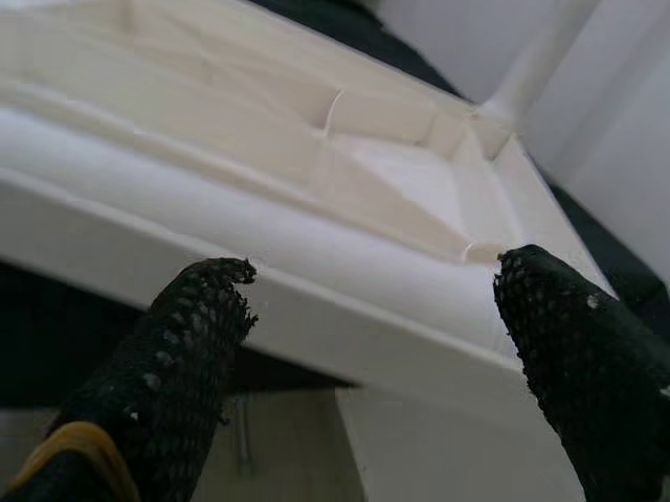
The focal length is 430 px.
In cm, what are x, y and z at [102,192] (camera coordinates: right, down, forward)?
(-8.2, -1.7, 14.7)

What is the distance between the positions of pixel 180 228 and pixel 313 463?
841 millimetres

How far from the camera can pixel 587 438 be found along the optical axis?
6.7 centimetres

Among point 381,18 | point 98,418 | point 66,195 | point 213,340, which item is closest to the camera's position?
point 98,418

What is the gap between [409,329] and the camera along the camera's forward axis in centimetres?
15.9

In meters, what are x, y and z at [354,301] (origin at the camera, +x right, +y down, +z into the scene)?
(0.006, 0.022, 0.153)

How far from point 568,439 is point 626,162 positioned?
1.543 feet

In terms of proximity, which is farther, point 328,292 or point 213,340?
point 328,292

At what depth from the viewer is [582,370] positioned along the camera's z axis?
69 millimetres

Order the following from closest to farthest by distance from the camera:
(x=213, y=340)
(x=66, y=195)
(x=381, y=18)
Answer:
1. (x=213, y=340)
2. (x=66, y=195)
3. (x=381, y=18)

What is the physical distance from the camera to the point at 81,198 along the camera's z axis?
0.441 ft

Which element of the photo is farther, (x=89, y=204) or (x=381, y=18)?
(x=381, y=18)

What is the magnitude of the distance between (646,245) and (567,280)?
42.5cm

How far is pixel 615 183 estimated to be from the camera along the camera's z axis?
0.450 metres

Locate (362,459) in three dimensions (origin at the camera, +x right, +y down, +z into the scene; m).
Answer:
(0.051, 0.433, 0.829)

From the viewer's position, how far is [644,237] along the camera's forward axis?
415 millimetres

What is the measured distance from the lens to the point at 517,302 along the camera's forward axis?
0.088m

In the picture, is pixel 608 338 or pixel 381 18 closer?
pixel 608 338

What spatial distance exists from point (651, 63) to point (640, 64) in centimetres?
1.0

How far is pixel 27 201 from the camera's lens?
130mm

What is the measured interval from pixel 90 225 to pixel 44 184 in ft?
0.059

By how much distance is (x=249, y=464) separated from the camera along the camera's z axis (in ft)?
2.659

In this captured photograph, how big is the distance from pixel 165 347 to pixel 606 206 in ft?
1.650
